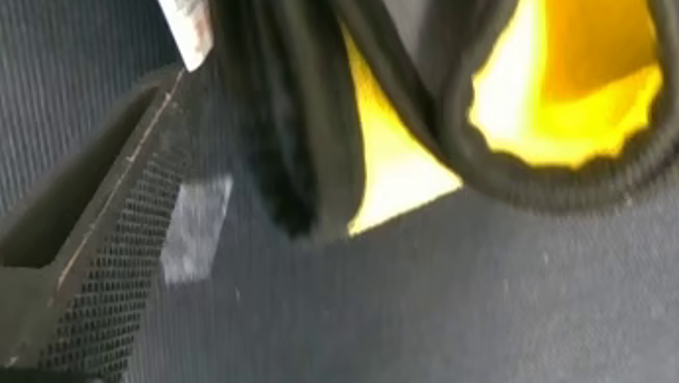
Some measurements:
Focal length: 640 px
> Is point x=165, y=258 less than 7.7 cm from the camera?
No.
> What's the depth to point x=397, y=301?
18.8 cm.
> Now determine: point x=224, y=346 or point x=625, y=173, which is farther from the camera?
Point x=224, y=346.
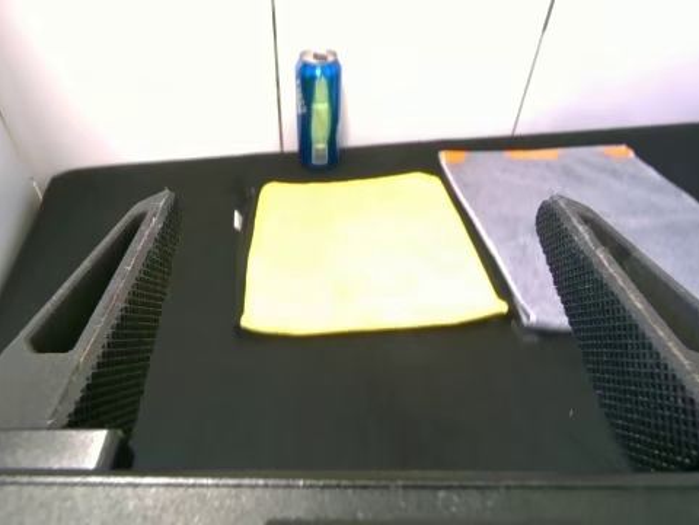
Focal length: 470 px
> Is point x=15, y=321 less than 120 cm from the camera?
Yes.
> What's the depth to point x=22, y=172?
66.5 cm.
> Now determine: point x=178, y=83 or point x=389, y=423, which is farther from the camera?
Point x=178, y=83.
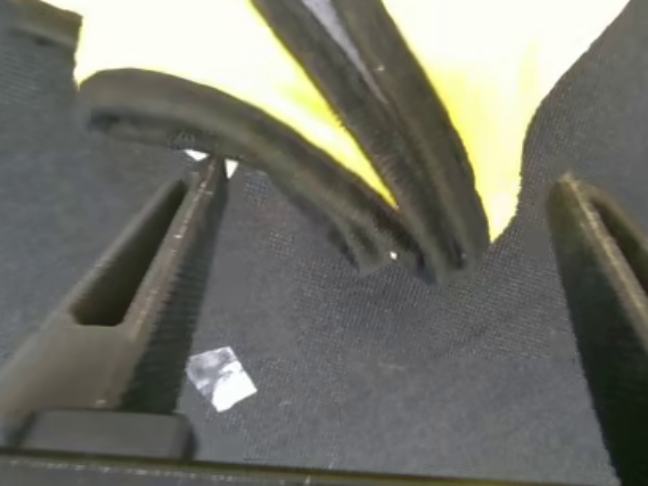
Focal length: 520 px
> Is point x=400, y=274 less than 30 cm from the camera?
Yes.
> What's the depth to point x=115, y=298?
9.3 cm.
